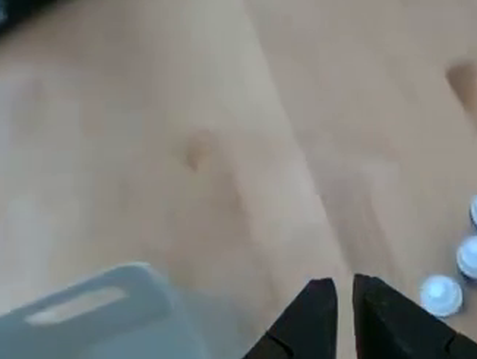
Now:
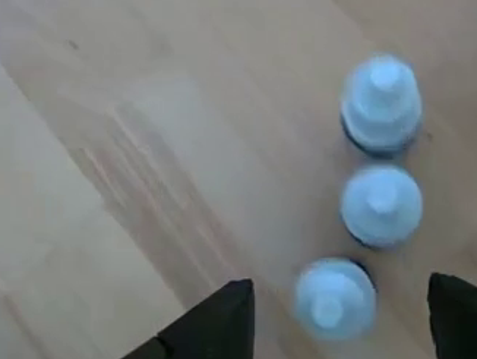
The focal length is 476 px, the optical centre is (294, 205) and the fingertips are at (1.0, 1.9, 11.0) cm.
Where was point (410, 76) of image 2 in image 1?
out of view
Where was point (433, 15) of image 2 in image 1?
out of view
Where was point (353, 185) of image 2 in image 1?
[466, 243]
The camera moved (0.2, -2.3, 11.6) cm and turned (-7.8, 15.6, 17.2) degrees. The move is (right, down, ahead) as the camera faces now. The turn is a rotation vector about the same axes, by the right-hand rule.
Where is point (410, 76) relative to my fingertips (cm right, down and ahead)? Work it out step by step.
Same point in image 1: out of view, so can't triangulate
Depth by eye ≈ 9.4 cm
Right of the camera = (x - centre x) · depth / focal length = (410 - 294) · 9.4 / 476 = 2.3 cm
Down from the camera = (y - centre y) · depth / focal length = (76 - 205) · 9.4 / 476 = -2.5 cm
Offset = (right, down, depth) - fingertips = (2.3, -2.5, 9.4) - (1.0, 1.9, 11.0) = (1.3, -4.4, -1.6) cm
Between the fingers? no
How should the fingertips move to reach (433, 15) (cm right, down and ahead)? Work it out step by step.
Same point in image 1: out of view, so can't triangulate
Depth by eye ≈ 13.8 cm
Right of the camera = (x - centre x) · depth / focal length = (433 - 294) · 13.8 / 476 = 4.0 cm
Down from the camera = (y - centre y) · depth / focal length = (15 - 205) · 13.8 / 476 = -5.5 cm
Offset = (right, down, depth) - fingertips = (4.0, -5.5, 13.8) - (1.0, 1.9, 11.0) = (3.0, -7.4, 2.8) cm
Between the fingers? no
